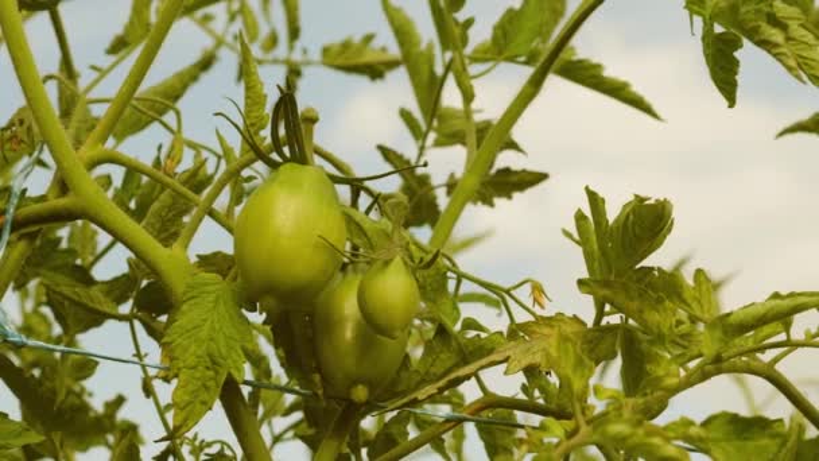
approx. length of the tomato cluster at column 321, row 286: 10.0 cm.
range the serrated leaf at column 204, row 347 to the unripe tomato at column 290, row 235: 6.0 cm.
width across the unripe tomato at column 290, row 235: 4.7 cm.
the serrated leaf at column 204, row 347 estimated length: 6.9 cm.
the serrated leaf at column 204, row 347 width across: 3.5 cm.
